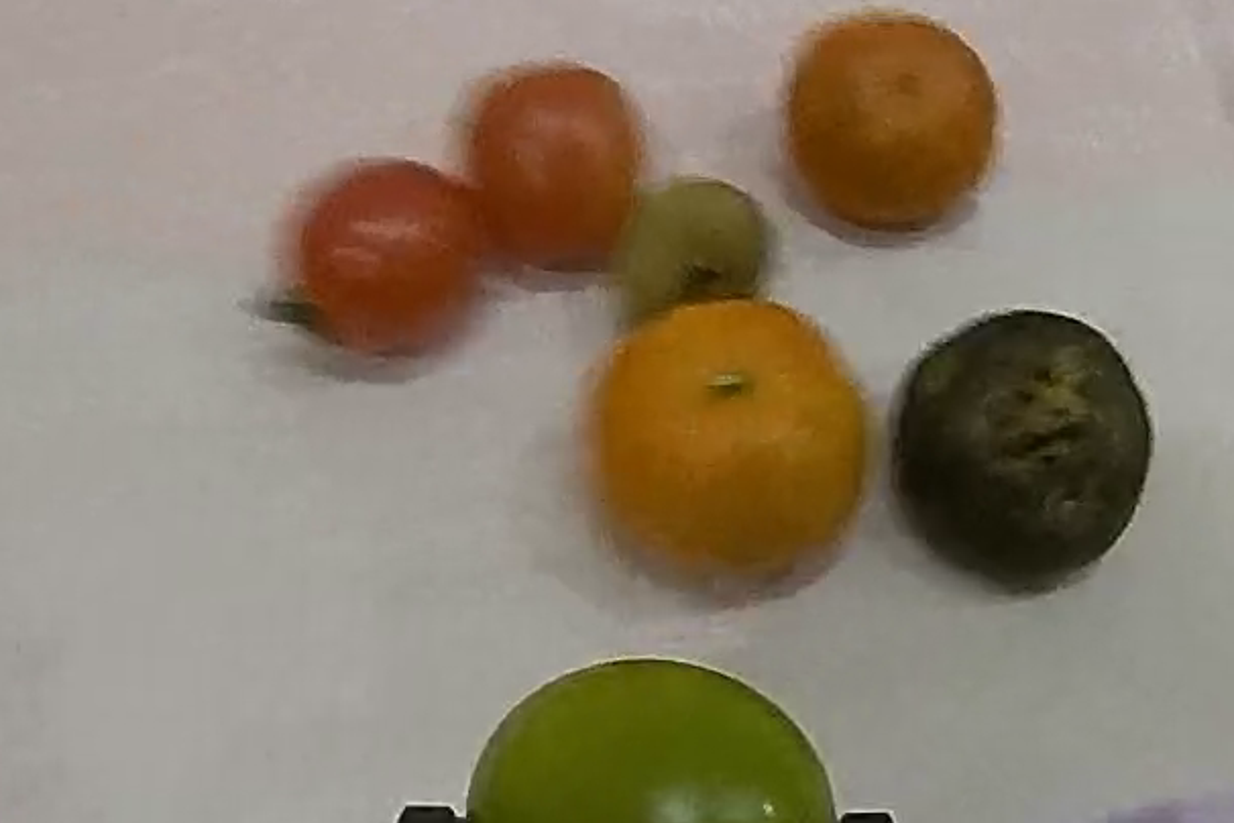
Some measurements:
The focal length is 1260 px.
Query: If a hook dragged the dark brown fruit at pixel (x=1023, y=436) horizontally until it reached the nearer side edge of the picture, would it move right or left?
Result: right
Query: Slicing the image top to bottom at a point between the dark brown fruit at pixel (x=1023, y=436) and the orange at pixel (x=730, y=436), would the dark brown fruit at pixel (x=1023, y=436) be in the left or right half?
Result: right
